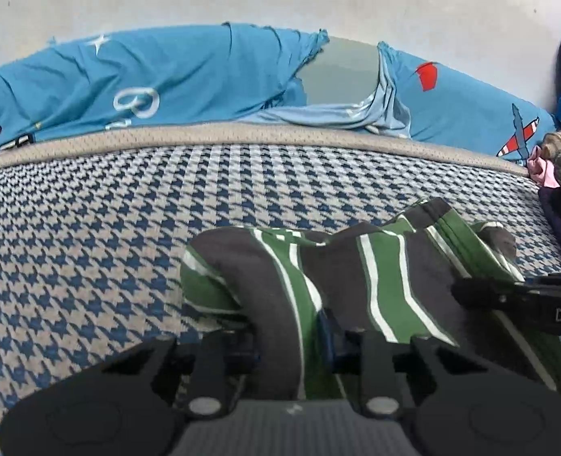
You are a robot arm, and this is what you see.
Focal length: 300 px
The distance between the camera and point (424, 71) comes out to 17.3 inches.
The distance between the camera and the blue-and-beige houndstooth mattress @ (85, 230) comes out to 9.5 inches.
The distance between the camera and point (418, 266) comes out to 7.2 inches.
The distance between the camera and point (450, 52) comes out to 18.9 inches.
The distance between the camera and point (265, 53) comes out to 15.4 inches.
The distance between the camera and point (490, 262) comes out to 6.5 inches.
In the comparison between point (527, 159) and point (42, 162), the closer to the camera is point (42, 162).
